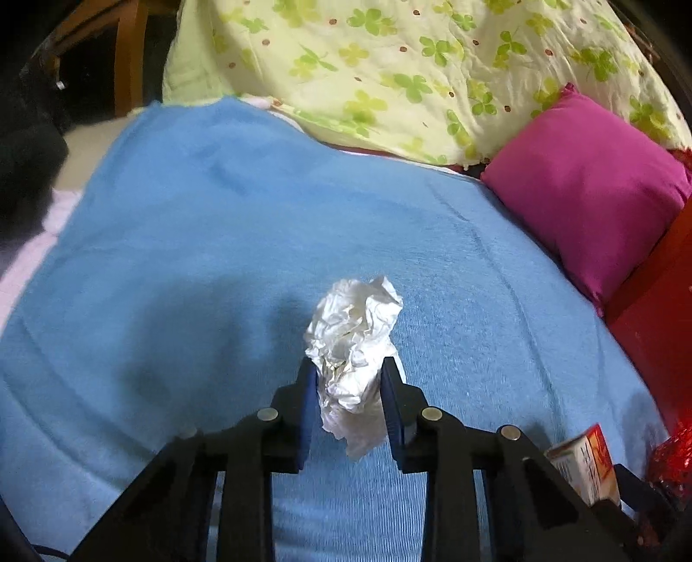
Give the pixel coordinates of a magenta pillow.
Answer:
[592,186]

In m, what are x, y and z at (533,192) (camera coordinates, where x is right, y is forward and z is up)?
(0.314, 0.335, 0.173)

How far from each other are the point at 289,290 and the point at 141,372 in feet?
0.388

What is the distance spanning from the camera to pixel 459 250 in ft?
0.833

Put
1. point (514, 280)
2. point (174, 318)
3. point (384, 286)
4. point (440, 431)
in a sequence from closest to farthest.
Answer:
point (440, 431), point (384, 286), point (174, 318), point (514, 280)

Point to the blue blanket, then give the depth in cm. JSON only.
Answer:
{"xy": [195, 259], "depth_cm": 19.0}

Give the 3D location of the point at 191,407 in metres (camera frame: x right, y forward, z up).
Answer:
(-0.085, 0.120, -0.062)

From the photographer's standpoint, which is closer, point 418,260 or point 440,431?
point 440,431

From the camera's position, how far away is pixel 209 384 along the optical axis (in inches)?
5.20

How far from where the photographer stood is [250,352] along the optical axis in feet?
0.495

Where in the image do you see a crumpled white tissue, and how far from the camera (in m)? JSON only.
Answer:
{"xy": [354, 345], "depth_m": 0.103}

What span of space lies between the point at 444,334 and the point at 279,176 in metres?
0.257

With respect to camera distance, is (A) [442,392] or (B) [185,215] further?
(B) [185,215]

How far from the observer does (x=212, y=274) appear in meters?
0.183

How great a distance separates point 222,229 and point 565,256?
45.3 cm

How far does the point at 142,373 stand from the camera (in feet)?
0.402

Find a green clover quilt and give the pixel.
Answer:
(410,64)

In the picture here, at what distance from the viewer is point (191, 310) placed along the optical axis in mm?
160

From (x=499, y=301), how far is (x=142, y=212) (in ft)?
1.225

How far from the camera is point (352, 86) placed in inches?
18.28

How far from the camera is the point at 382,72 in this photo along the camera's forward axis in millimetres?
479
